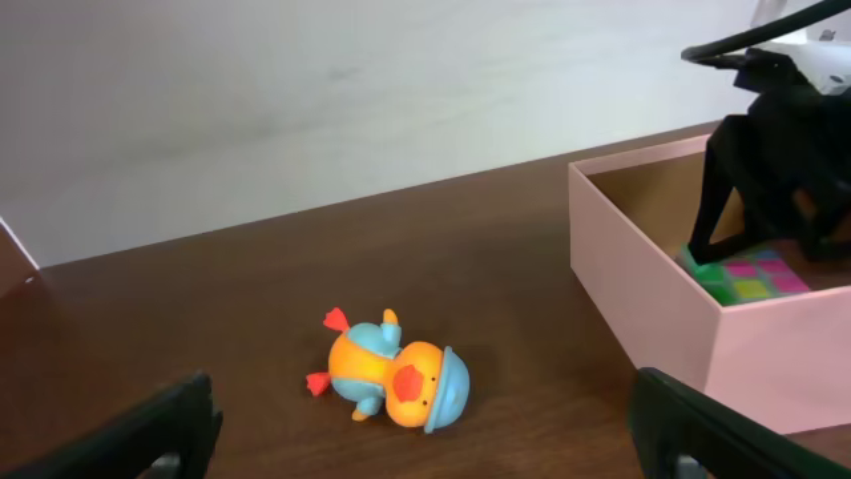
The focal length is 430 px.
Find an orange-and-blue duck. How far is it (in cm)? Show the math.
Pixel: (412, 378)
Edges: (331, 352), (467, 393)
Span in pixels = sqrt((467 - 331)^2 + (393 - 352)^2) = 142 px
Real span ≈ 9.6 cm
Depth = focal length * real span / span in pixels = 430 * 9.6 / 142 = 29.1 cm
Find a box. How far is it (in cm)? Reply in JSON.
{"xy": [758, 353], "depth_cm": 19.8}
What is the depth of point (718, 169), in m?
0.232
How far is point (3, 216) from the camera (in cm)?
59.3
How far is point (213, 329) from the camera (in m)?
0.421
